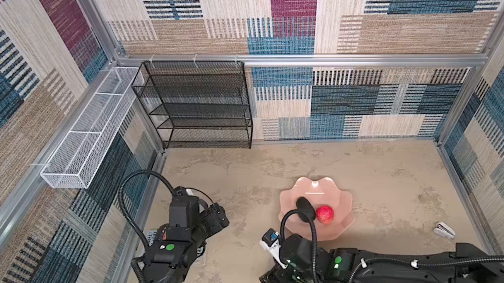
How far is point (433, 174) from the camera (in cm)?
113.2
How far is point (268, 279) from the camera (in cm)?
68.9
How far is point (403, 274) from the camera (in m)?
0.501
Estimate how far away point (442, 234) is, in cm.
95.2
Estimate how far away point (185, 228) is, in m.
0.602
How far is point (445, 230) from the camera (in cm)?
94.7
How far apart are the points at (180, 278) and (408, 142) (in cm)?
104.4
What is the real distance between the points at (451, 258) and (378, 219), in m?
0.528
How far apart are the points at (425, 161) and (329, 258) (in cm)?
74.4
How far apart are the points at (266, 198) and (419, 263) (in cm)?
64.2
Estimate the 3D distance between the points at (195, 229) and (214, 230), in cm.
7.9
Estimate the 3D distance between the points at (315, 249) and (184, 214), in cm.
27.9
